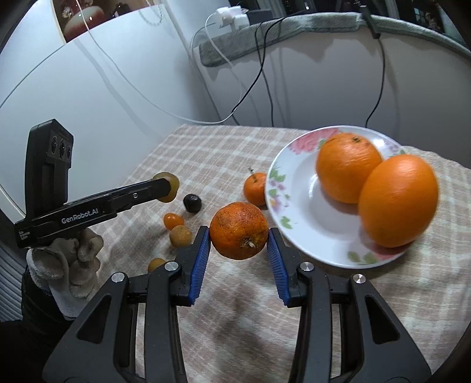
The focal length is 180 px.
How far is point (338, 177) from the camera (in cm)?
13.8
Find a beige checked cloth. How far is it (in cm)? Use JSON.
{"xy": [238, 333], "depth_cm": 11.8}
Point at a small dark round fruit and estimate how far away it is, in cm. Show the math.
Position in the image: (192, 202)
Edge pixels: (183, 203), (201, 203)
Apparent size = 201 - 183 = 18 px
True size: about 2.4 cm
Distance from the camera = focal length * true size / apparent size = 180 * 2.4 / 18 = 24.0 cm
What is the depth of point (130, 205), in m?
0.14
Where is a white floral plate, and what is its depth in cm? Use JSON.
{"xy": [324, 228], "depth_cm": 15.4}
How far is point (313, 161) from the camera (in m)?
0.20
